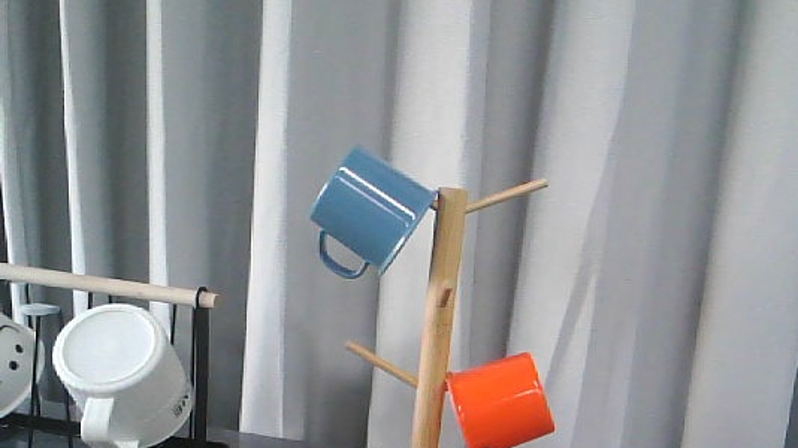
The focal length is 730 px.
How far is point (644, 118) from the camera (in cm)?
64.0
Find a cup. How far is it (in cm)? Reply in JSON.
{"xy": [369, 208], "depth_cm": 50.5}
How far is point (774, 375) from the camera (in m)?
0.671
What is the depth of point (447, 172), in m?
0.676
